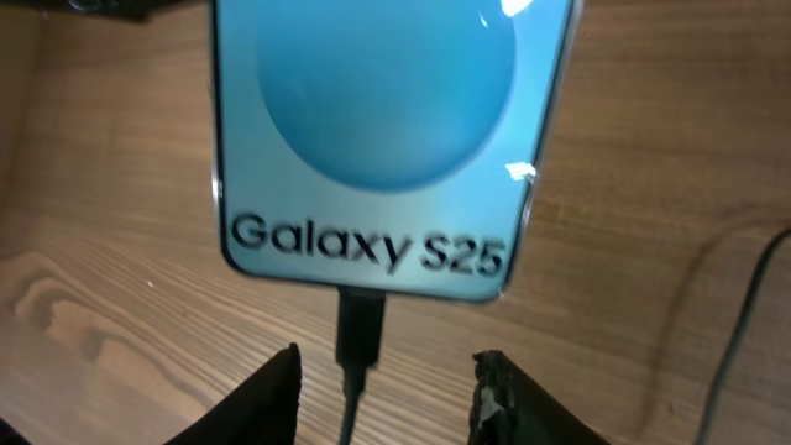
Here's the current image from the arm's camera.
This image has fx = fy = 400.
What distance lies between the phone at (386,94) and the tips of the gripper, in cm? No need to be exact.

6

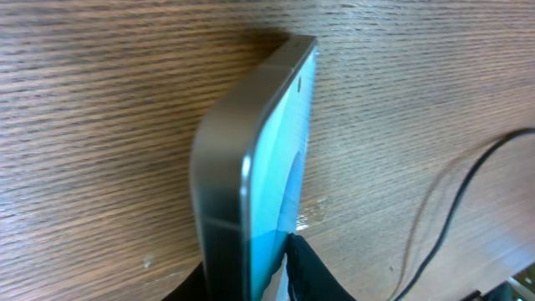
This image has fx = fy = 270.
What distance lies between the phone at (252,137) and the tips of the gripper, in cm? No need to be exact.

6

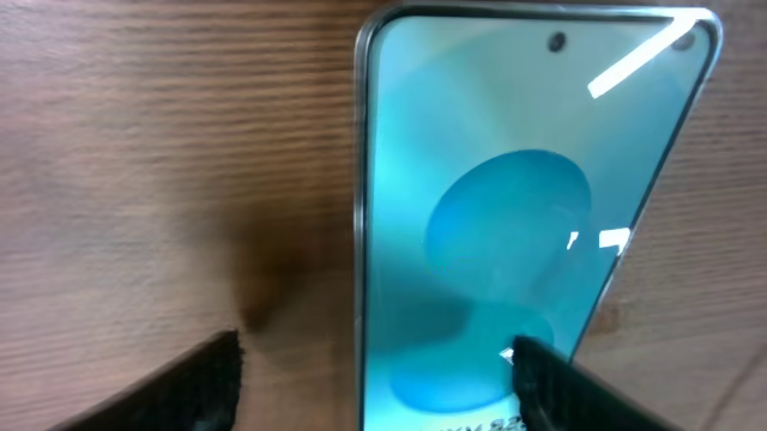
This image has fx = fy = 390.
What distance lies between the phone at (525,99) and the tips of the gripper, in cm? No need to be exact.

7

